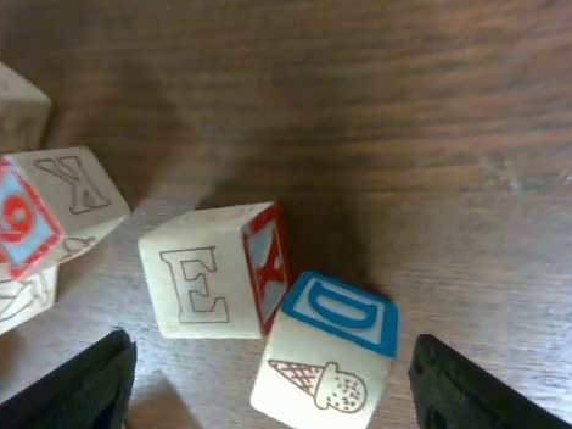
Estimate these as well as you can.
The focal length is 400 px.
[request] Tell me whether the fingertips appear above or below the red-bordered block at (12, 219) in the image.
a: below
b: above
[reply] a
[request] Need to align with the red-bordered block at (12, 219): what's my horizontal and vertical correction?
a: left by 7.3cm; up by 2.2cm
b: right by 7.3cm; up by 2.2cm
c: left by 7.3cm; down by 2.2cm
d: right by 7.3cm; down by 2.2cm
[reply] a
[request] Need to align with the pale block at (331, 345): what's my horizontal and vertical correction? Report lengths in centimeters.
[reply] Right by 1.4cm; up by 0.5cm.
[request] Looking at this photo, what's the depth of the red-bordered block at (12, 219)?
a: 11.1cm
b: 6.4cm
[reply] a
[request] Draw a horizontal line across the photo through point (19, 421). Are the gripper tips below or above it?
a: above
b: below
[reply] a
